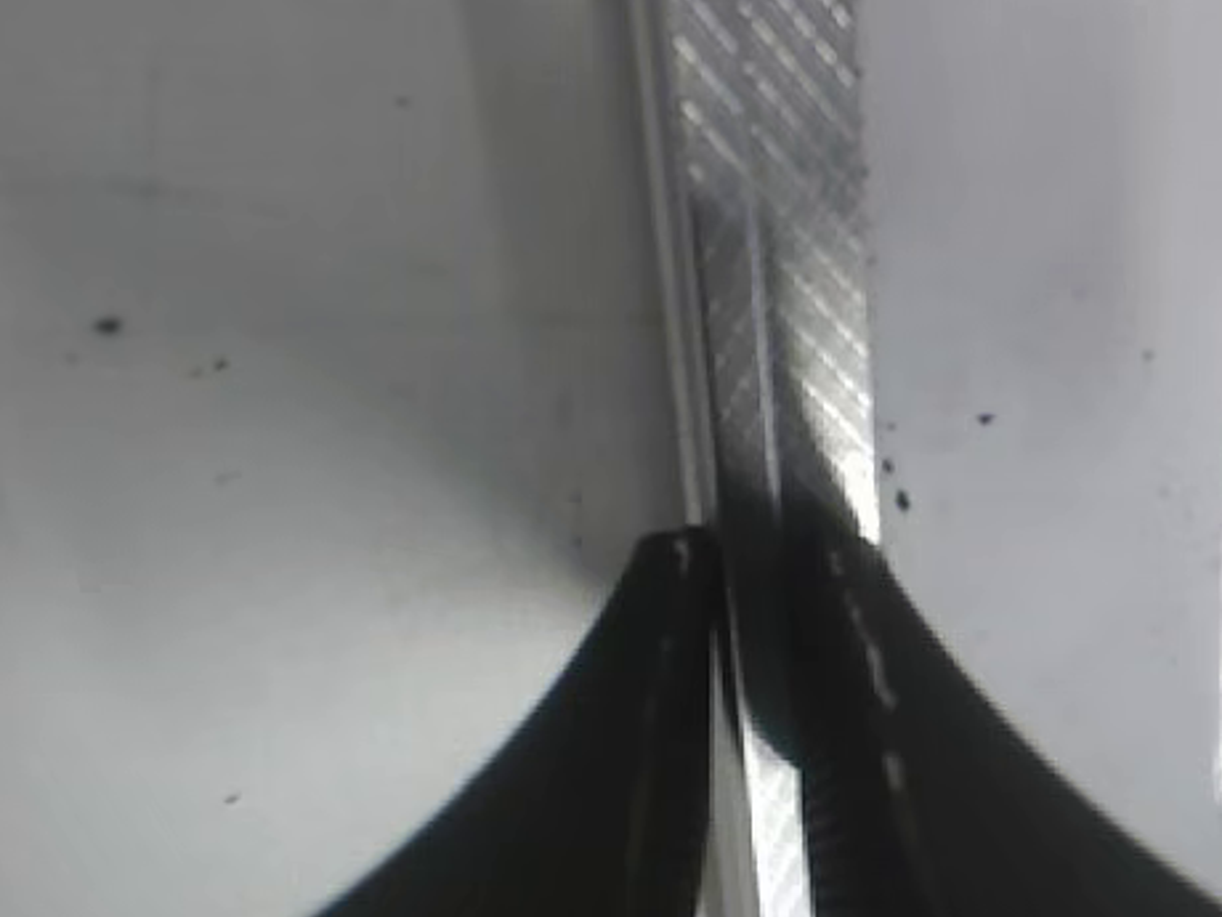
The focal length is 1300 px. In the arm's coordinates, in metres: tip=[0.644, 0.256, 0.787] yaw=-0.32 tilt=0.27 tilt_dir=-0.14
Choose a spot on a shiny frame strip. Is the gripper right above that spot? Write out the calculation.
Shiny frame strip: at (763, 91)
Where the gripper would land: (739, 675)
Error right in the image ≈ 0.000 m
Error up in the image ≈ 0.054 m
Image right, in the arm's axes = (cos(yaw), sin(yaw)) = (cos(-0.32), sin(-0.32)) = (0.949, -0.315)
Image up, in the arm's axes = (-sin(yaw), cos(yaw)) = (0.315, 0.949)
Move = error right * image right + error up * image up = 0.000 * (0.949, -0.315) + 0.054 * (0.315, 0.949) = (0.017, 0.051) m
New position = tip + move = (0.644, 0.256) + (0.017, 0.051) = (0.661, 0.307) m
Distance to move = sqrt(0.017^2 + 0.051^2) = 0.054 m
Lined up (within 0.02 m)? 0.054 >= 0.02, so no
